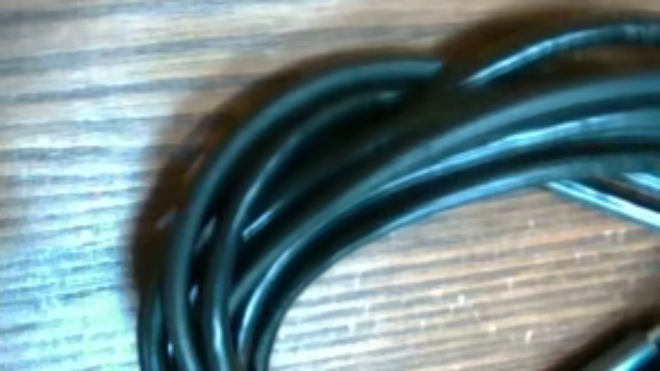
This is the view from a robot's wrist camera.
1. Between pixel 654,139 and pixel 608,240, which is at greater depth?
pixel 608,240
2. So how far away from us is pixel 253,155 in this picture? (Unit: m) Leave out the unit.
0.112
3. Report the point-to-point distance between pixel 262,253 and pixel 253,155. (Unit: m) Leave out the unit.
0.016
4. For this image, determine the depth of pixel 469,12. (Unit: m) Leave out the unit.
0.116
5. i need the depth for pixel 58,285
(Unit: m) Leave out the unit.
0.113
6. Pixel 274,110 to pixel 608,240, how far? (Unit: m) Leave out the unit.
0.077
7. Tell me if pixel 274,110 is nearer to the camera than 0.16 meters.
yes
